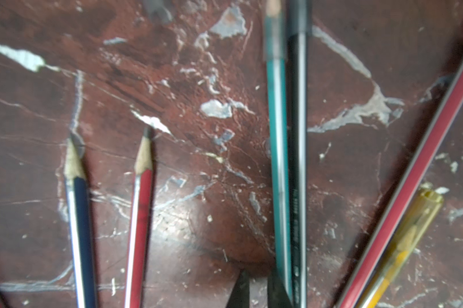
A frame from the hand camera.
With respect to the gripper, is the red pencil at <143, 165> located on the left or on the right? My answer: left.
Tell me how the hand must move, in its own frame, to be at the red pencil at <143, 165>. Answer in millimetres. The gripper should go 49 mm left, 53 mm up and 11 mm forward.
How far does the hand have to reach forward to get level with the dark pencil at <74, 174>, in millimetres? 7 mm in the pointing direction.
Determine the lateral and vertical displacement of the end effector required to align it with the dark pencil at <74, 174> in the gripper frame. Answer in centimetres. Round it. Shift 8 cm left and 5 cm up.
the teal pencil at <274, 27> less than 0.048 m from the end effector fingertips no
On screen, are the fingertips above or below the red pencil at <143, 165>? The fingertips appear below the red pencil at <143, 165> in the photo.
